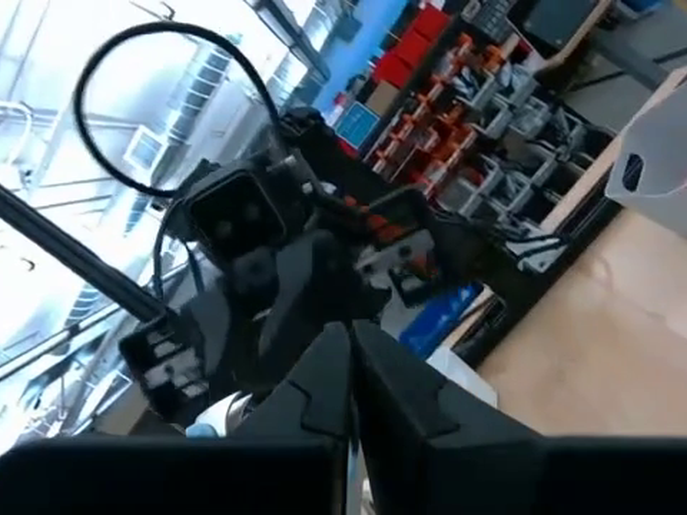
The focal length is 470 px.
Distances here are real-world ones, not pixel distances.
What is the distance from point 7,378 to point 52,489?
429.5cm

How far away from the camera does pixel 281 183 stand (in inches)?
10.00

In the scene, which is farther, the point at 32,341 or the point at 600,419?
the point at 32,341

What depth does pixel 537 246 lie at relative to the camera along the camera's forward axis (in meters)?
0.672

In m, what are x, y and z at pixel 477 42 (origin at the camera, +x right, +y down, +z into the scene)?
(0.604, -0.983, 2.176)

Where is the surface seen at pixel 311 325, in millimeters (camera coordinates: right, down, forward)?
(-15, 30, 202)

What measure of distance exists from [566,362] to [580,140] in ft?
6.245

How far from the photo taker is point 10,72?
8.129 ft

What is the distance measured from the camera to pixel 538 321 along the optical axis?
61.6 centimetres

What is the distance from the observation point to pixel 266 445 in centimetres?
3.5

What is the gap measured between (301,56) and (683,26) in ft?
9.901

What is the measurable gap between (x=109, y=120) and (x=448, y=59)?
2.635 meters

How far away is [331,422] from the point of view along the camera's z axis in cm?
6.1

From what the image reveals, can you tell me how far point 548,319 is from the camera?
0.599 m

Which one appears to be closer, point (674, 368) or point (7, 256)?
point (674, 368)

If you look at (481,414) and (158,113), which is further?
(158,113)

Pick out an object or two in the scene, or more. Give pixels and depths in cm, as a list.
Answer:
- pale wooden tabletop (644, 329): 44.7 cm

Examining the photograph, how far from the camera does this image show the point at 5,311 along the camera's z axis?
3.314m
